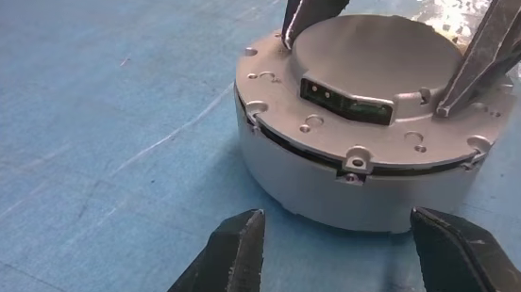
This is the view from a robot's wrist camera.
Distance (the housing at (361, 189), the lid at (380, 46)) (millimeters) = 49
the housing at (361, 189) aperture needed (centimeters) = 8.8
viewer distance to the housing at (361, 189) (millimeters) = 101
